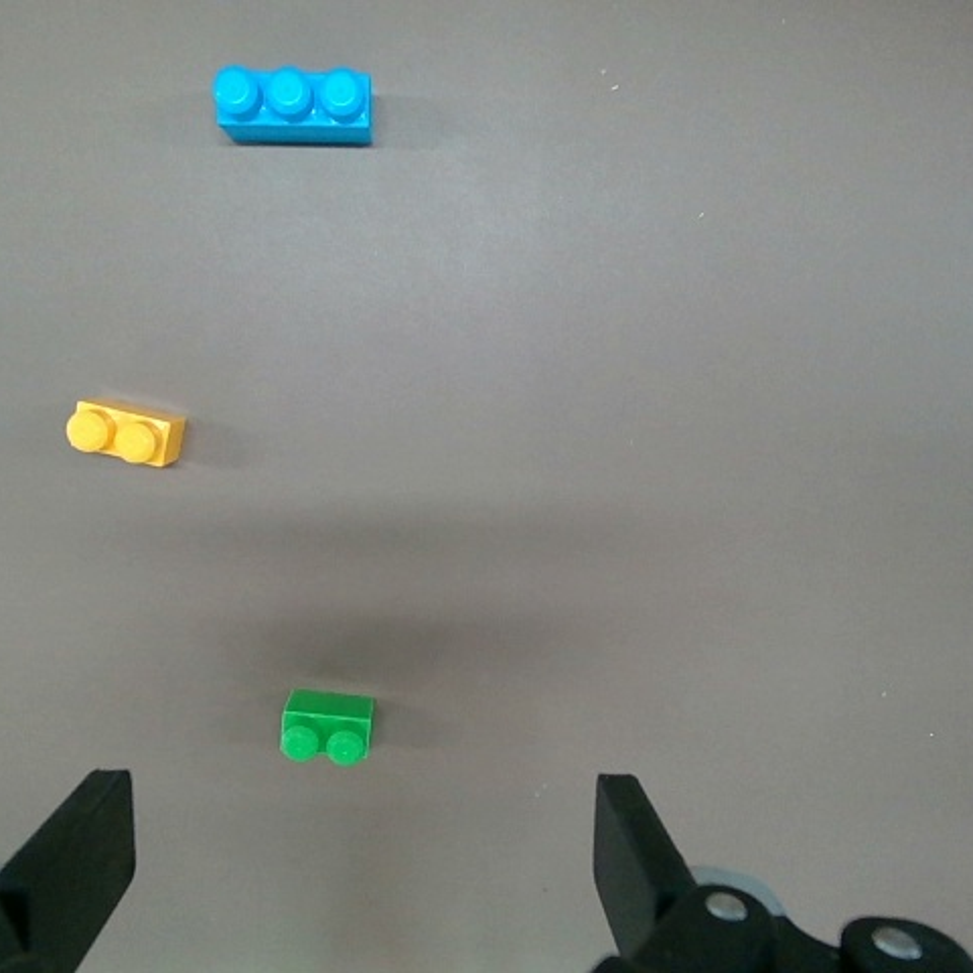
With respect to the gripper tips, the lateral displacement of the yellow block at (134,434) is 175 mm to the left.
As shown by the wrist cam, the gripper reaches the yellow block at (134,434) in aim by moving up.
Projected onto the approach axis, the distance from the fingertips to the yellow block at (134,434) comes to 354 mm.
